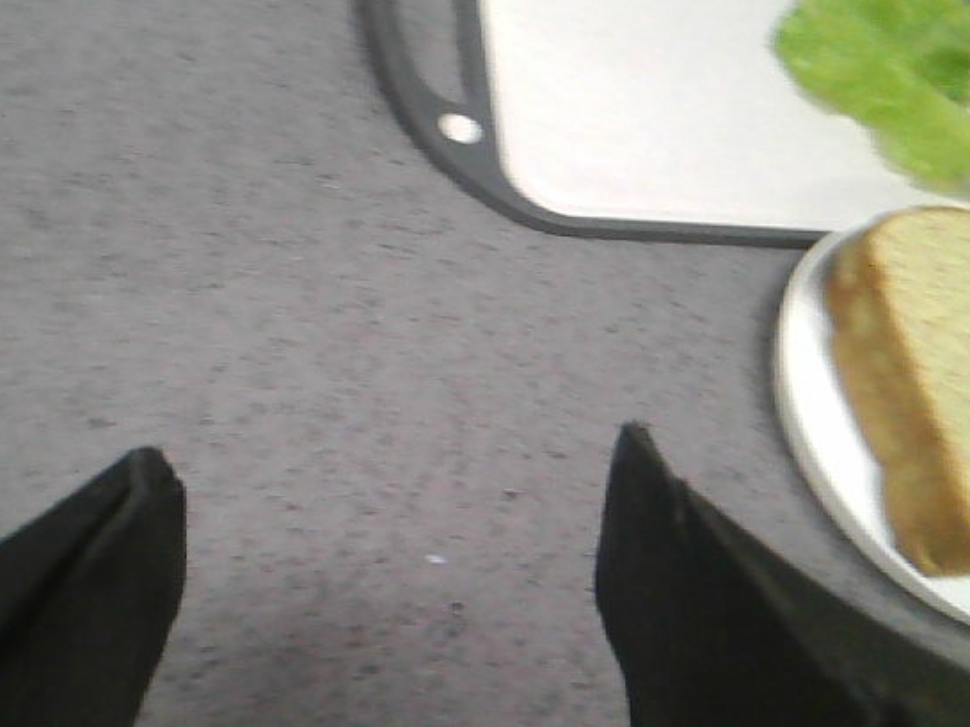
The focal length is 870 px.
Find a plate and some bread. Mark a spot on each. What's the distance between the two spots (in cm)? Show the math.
Plate: at (837, 464), depth ~ 32.7 cm
Bread: at (905, 283), depth ~ 33.8 cm
Gap in the image plane ~ 7.5 cm
Depth gap = 33.8 - 32.7 = 1.1 cm
Distance = sqrt(gap in the image plane**2 + depth gap**2) = sqrt(7.5**2 + 1.1**2) = 7.6 cm
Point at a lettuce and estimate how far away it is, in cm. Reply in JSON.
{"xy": [885, 48], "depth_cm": 43.9}
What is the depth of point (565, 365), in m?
0.324
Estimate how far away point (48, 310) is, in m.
0.290
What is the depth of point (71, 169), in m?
0.321
